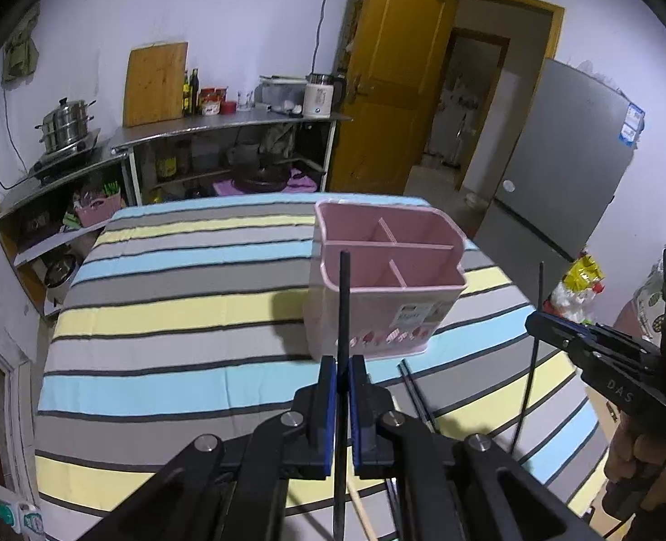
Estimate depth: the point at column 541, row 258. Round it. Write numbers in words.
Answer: Ninety-seven centimetres.
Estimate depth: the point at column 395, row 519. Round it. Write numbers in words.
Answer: Seventeen centimetres.
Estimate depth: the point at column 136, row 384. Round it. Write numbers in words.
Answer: Twenty-two centimetres.
